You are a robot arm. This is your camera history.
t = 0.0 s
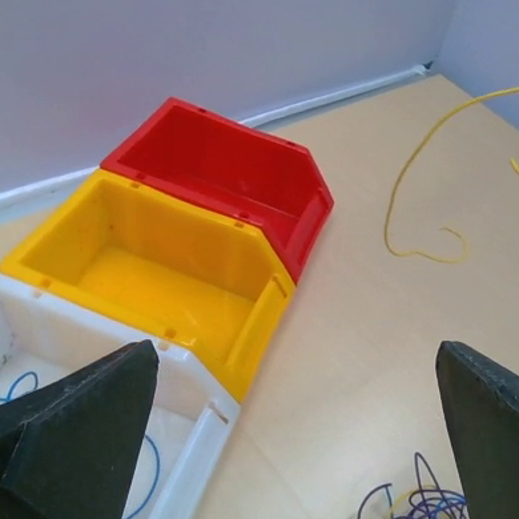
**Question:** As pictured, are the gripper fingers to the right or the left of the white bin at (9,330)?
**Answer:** right

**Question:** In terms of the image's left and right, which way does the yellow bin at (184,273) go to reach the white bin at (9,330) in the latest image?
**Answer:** left

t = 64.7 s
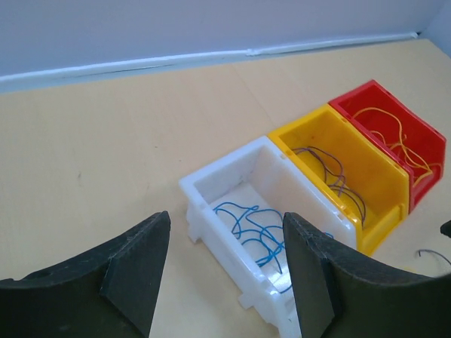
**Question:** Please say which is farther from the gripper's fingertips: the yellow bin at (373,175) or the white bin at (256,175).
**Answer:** the yellow bin

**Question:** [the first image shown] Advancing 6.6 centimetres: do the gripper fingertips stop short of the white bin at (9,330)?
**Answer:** yes

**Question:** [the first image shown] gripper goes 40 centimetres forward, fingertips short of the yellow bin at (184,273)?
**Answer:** no

